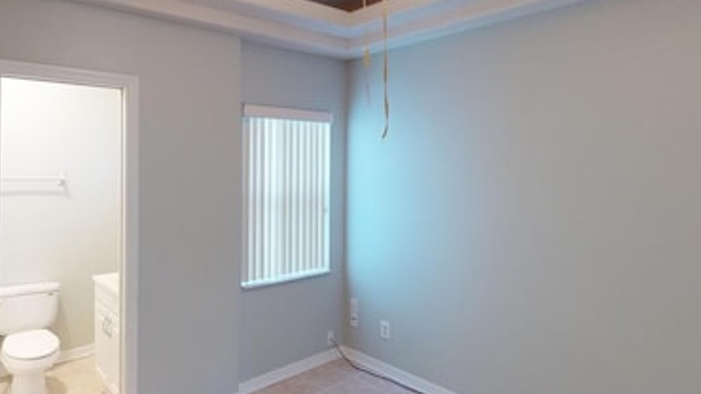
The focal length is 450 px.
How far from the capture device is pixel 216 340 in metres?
2.78

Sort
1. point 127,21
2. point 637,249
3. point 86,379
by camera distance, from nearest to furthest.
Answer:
point 127,21, point 637,249, point 86,379

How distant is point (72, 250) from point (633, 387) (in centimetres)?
365

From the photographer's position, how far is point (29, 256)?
3080mm

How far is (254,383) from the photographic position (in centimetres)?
317

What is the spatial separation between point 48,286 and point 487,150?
3.19m

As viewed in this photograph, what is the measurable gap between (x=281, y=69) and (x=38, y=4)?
64.4 inches

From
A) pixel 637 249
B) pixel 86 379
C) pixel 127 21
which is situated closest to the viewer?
pixel 127 21

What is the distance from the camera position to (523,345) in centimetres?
296

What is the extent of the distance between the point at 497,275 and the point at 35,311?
316 centimetres

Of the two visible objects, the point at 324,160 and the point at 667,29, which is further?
the point at 324,160

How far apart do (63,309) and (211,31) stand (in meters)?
2.51

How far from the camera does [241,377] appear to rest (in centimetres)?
309

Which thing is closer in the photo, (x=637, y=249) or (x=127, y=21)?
(x=127, y=21)

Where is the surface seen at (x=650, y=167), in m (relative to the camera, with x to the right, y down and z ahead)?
(1.36, -0.16, 2.52)

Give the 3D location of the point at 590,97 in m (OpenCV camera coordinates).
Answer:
(1.18, -0.53, 2.65)

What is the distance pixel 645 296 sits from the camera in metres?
2.59

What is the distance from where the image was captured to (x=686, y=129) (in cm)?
243

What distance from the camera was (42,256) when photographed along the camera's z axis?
314 centimetres

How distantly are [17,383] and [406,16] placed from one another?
3.38 metres

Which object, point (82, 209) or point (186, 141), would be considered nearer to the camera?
point (186, 141)

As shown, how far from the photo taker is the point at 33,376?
2627 millimetres

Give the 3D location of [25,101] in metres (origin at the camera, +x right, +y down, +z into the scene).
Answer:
(-2.50, -0.73, 3.00)
